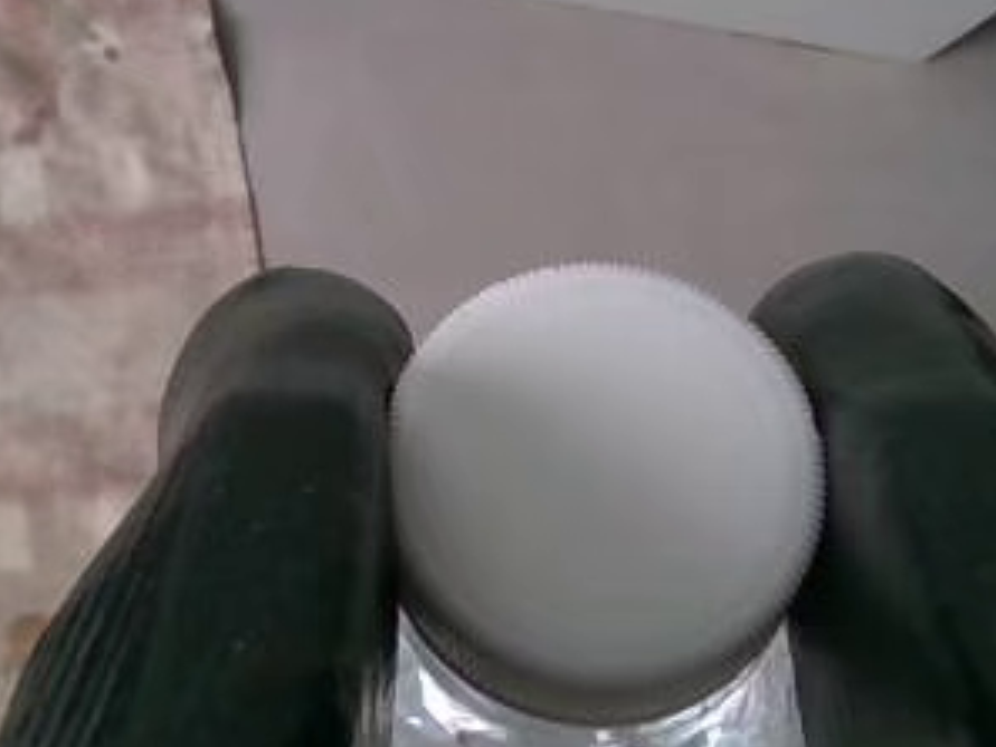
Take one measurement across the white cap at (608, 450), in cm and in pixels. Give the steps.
Physical size ≈ 2.7 cm
Opposite edges: (608, 266), (608, 721)
Size in the image = 721 - 266 = 455 px
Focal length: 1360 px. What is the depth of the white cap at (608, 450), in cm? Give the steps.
Distance from the camera = focal length * physical size / size in the image = 1360 * 2.7 / 455 = 8.1 cm
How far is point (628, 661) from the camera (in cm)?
7.5
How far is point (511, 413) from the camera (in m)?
0.08
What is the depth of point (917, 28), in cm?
58.4
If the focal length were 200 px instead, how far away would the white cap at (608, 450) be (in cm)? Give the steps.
Distance from the camera = focal length * physical size / size in the image = 200 * 2.7 / 455 = 1.2 cm
